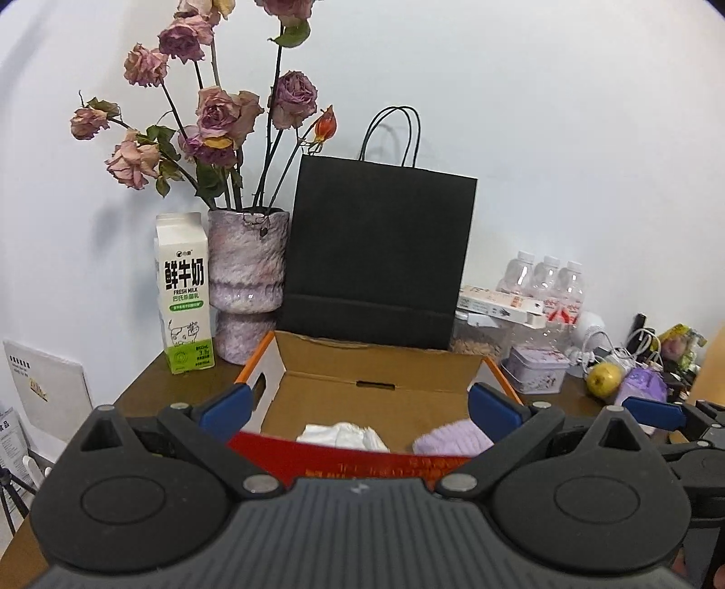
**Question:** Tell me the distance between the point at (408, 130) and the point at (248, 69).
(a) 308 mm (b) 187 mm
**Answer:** a

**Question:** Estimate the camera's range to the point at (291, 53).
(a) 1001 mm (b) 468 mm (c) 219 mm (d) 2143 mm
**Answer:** b

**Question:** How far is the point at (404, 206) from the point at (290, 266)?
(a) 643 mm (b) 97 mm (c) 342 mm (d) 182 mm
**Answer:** d

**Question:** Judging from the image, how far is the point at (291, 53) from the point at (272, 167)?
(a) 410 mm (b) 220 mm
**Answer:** b

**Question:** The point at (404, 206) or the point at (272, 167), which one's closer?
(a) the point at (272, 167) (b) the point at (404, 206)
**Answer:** b

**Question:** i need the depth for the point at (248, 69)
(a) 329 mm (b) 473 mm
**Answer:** b

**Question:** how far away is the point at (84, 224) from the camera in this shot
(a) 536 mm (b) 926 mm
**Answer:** a

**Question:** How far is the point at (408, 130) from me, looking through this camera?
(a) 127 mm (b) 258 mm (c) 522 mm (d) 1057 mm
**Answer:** c

